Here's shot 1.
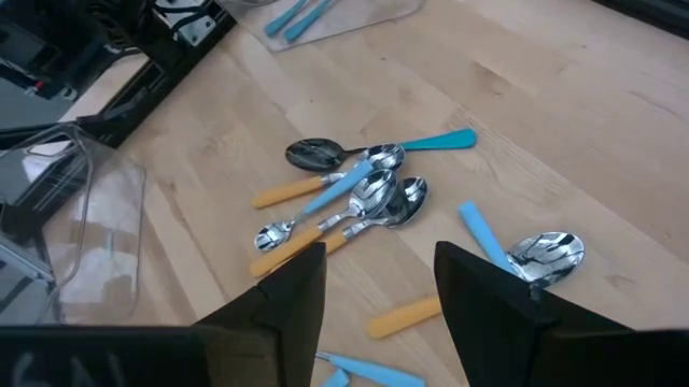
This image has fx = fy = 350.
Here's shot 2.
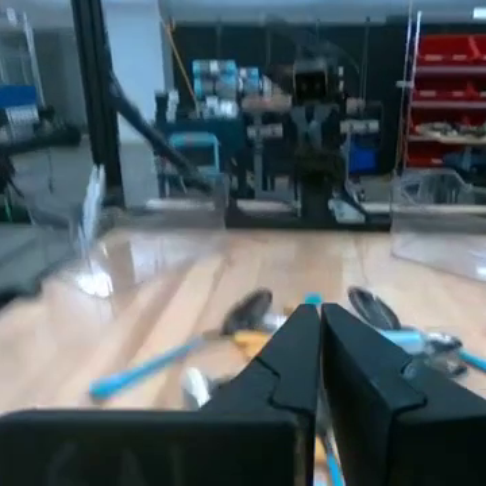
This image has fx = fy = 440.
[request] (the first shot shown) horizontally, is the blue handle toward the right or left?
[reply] right
